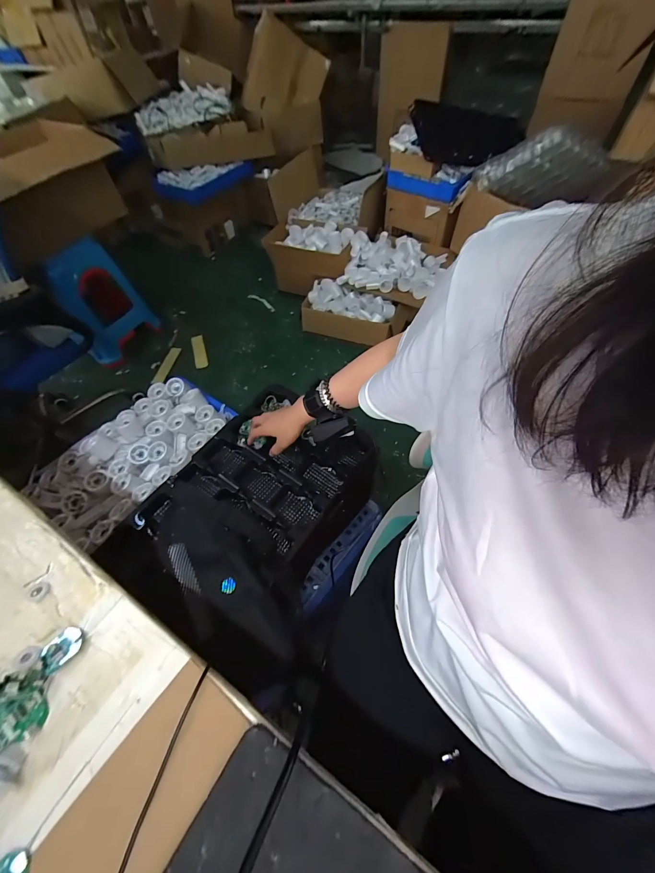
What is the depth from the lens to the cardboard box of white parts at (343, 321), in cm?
151.6
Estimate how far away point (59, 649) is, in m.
0.314
